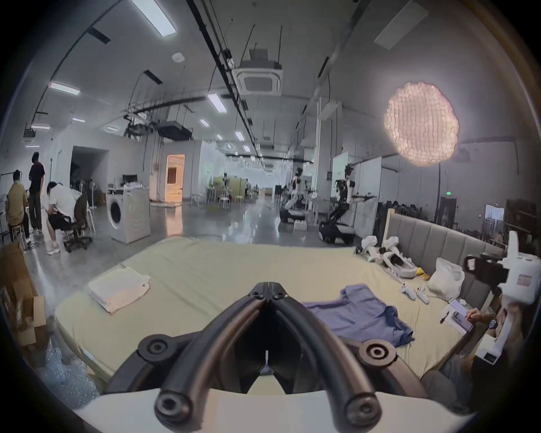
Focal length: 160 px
**Question:** How far is the surface at [188, 279] from the surface at [367, 254]? Give it in centimetres. Tell me briefly.
**Answer:** Roughly 128.5 cm in a straight line.

**Question:** Depth order question: does the surface at [355, 197] come after the surface at [188, 279] going away from the camera? Write 1 for yes and 0 for no.
**Answer:** 1

**Question:** Report the depth value at the surface at [367, 254]. Give it in centimetres. Answer in a sentence.
**Answer:** It's roughly 115.1 cm from the lens.

**Question:** What's the distance from my viewpoint to the surface at [384, 276]? Give it in centimetres. Tell me briefly.
**Answer:** 78.2 cm, roughly.

**Question:** In terms of depth, which comes first from the camera: the surface at [203, 128] or the surface at [325, 274]? Tell me briefly.
**Answer:** The surface at [325, 274].

**Question:** From this vantage point, how far off is the surface at [171, 198]? Give it in centimetres. Tell me briefly.
**Answer:** About 657.5 cm.

